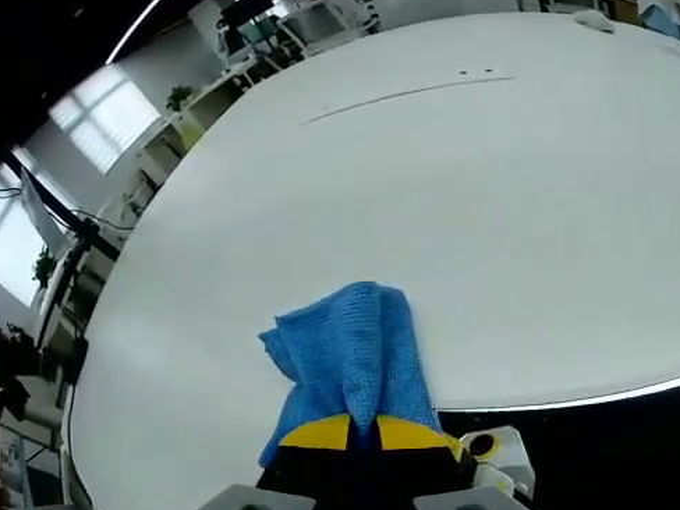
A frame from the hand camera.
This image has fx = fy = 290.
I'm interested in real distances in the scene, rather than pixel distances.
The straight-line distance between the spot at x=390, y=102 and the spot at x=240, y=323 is 30.2 cm.
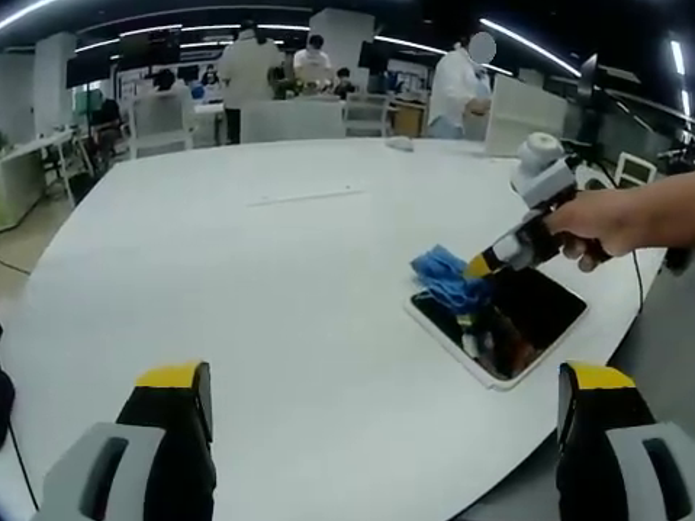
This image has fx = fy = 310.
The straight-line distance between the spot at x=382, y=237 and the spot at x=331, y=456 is 38.7 cm.
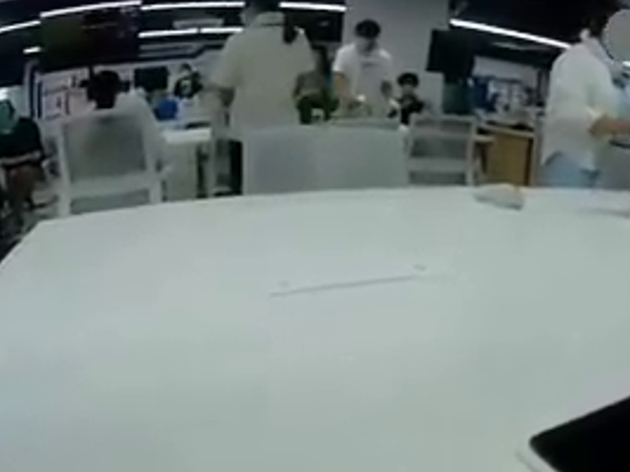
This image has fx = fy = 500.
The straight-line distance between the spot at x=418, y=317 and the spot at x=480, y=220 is 57.8 cm.
